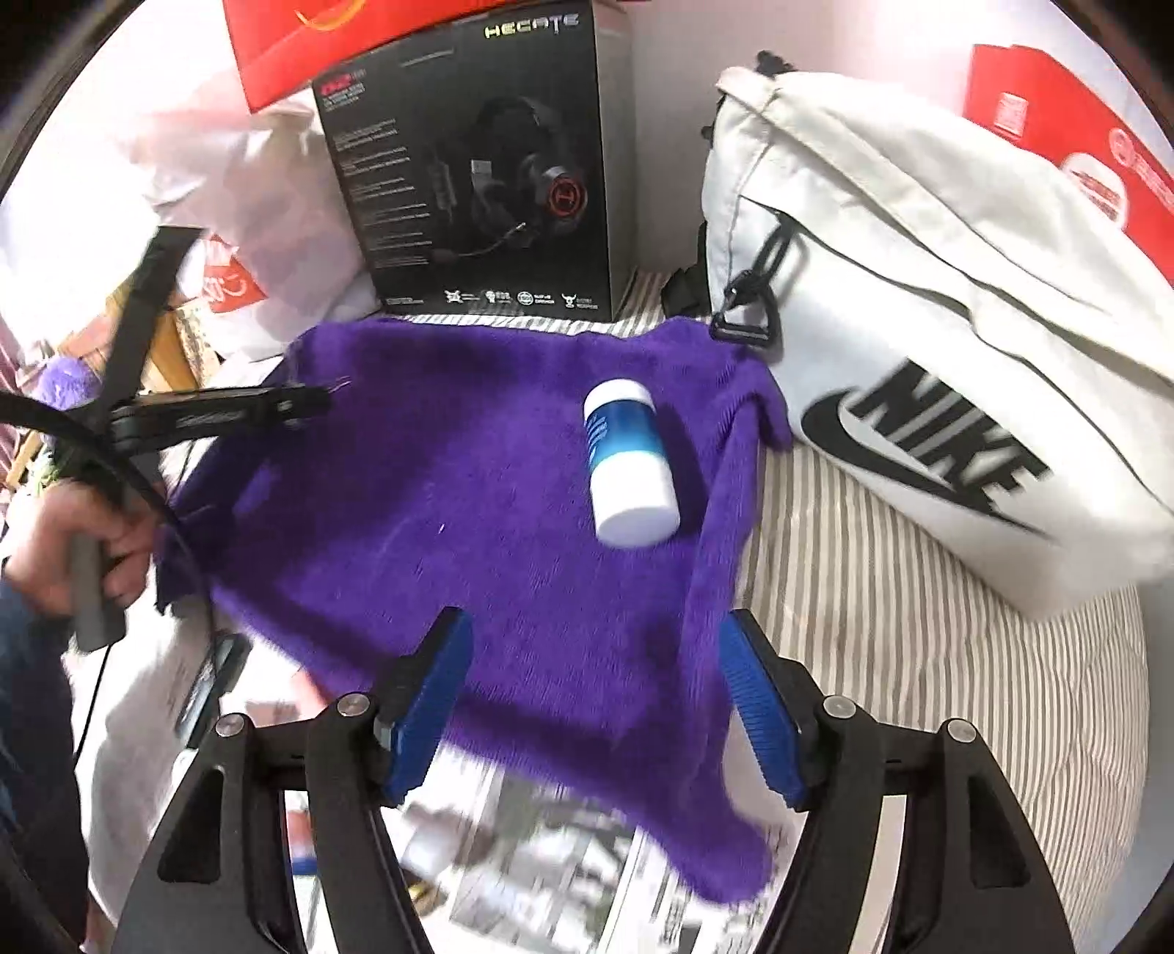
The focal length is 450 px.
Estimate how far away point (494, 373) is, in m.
0.266
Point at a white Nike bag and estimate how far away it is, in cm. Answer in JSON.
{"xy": [954, 353], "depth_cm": 13.1}
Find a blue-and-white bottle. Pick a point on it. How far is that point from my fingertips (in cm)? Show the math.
Where the fingertips would meet: at (599, 623), depth ~ 12.9 cm
Blue-and-white bottle: at (629, 463), depth ~ 19.0 cm
Ahead = object depth - fingertip depth = 19.0 - 12.9 = 6.1 cm
Right of the fingertips ~ 1.3 cm
Down from the fingertips ~ -5.2 cm
Straight-line distance = sqrt(ahead**2 + right**2 + down**2) = sqrt(6.1**2 + 1.3**2 + (-5.2)**2) = 8.1 cm
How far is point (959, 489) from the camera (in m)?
0.155
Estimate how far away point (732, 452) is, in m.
0.196
